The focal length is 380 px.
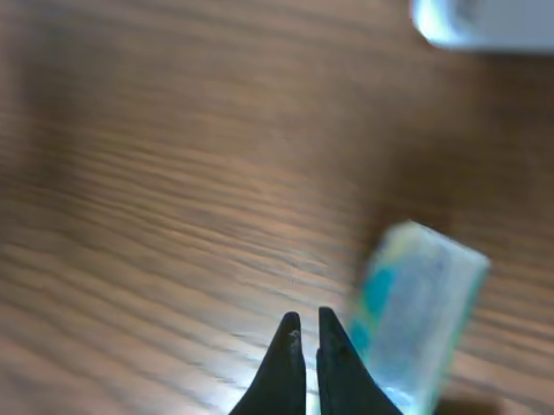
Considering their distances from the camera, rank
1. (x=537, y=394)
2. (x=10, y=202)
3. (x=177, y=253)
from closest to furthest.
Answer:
1. (x=537, y=394)
2. (x=177, y=253)
3. (x=10, y=202)

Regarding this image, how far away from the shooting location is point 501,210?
148 millimetres

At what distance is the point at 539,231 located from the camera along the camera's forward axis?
0.143 meters

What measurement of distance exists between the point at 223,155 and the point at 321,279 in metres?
0.075

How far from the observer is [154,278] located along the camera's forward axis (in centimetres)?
18.4

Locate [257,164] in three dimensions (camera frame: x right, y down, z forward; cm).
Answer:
(-0.9, -2.0, 17.7)

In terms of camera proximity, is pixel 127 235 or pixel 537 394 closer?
pixel 537 394

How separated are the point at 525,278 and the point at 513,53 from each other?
0.311 feet

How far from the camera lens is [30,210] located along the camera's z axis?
0.206 m

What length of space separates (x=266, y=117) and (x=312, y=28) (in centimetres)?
4.8

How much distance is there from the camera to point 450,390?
5.74 inches

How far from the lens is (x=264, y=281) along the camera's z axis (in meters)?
0.170

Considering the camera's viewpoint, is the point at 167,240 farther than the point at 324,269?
Yes

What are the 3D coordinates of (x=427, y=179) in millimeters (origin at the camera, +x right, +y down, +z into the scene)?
(64, -12, 156)

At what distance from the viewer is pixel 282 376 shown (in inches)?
2.57

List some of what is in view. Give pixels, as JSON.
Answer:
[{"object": "box", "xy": [418, 311]}]

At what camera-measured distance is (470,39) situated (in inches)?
6.15

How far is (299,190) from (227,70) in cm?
7.1
